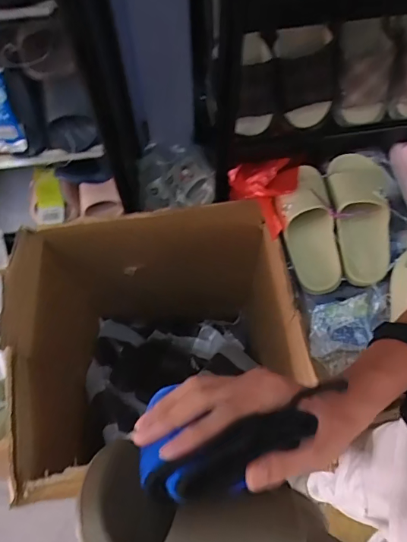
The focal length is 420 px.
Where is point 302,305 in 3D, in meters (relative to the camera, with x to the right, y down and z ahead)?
(0.183, 0.064, 0.780)

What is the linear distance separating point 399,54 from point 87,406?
97.4 cm

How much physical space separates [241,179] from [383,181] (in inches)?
10.58

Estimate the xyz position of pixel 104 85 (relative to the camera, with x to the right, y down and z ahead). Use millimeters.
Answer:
(-147, -276, 629)

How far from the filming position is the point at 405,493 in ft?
1.67

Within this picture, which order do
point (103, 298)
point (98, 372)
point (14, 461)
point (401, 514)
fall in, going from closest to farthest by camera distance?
point (401, 514)
point (14, 461)
point (98, 372)
point (103, 298)

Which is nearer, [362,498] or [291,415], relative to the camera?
[291,415]

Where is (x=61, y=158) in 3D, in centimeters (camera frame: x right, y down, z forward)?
(-25.6, -20.4, 76.4)

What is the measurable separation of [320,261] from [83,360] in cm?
69.0

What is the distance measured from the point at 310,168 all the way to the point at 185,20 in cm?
35.9

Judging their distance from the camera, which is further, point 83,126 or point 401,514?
point 83,126

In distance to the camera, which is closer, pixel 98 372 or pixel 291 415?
pixel 291 415

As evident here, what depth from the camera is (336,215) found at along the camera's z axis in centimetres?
74.6

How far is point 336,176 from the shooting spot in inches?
30.30

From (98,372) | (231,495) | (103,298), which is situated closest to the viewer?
(231,495)

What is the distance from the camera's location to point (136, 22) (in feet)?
2.61

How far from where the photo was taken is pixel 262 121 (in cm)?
75.4

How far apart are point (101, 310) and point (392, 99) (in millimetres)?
992

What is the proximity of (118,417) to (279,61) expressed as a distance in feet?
2.84

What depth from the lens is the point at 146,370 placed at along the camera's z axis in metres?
1.17

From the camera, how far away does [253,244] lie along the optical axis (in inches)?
39.73

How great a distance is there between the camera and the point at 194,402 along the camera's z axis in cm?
30.0

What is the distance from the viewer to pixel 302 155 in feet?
2.71
